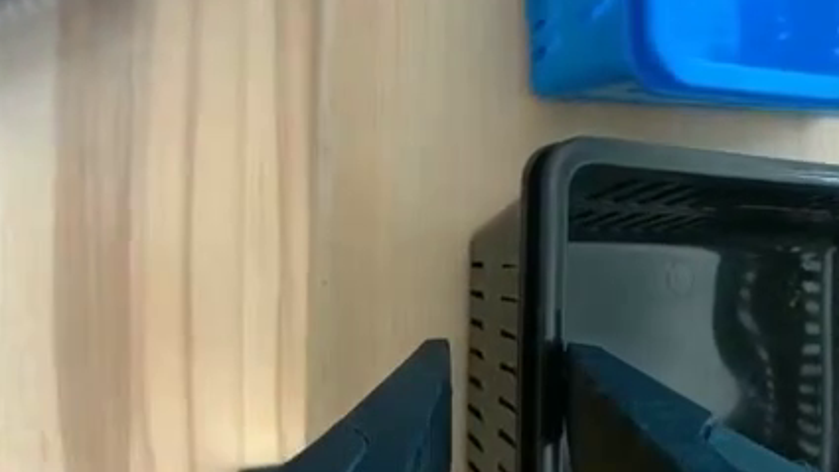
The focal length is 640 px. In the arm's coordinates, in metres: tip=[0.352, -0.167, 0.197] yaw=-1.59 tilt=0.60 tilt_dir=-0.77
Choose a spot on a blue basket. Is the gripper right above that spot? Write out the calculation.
Blue basket: pixel (784, 0)
Where the gripper would land: (516, 360)
Gap right in the picture: about 0.130 m
Gap up in the picture: about 0.109 m
Picture right, in the arm's axes = (cos(yaw), sin(yaw)) = (cos(-1.59), sin(-1.59)) = (-0.019, -1.000)
Picture up, in the arm's axes = (-sin(yaw), cos(yaw)) = (1.000, -0.019)
Move = gap right * picture right + gap up * picture up = 0.130 * (-0.019, -1.000) + 0.109 * (1.000, -0.019) = (0.107, -0.132) m
New position = tip + move = (0.352, -0.167) + (0.107, -0.132) = (0.459, -0.299) m
Distance to move = sqrt(0.107^2 + (-0.132)^2) = 0.170 m
Lined up (within 0.02 m)? 0.170 >= 0.02, so no
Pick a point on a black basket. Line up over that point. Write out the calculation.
Black basket: pixel (820, 291)
Where the gripper would land: (516, 360)
Gap right in the picture: about 0.136 m
Gap up in the picture: about 0.013 m
Picture right, in the arm's axes = (cos(yaw), sin(yaw)) = (cos(-1.59), sin(-1.59)) = (-0.019, -1.000)
Picture up, in the arm's axes = (-sin(yaw), cos(yaw)) = (1.000, -0.019)
Move = gap right * picture right + gap up * picture up = 0.136 * (-0.019, -1.000) + 0.013 * (1.000, -0.019) = (0.010, -0.136) m
New position = tip + move = (0.352, -0.167) + (0.010, -0.136) = (0.362, -0.303) m
Distance to move = sqrt(0.010^2 + (-0.136)^2) = 0.136 m
Lined up before the move (within 0.02 m)? 0.136 >= 0.02, so no
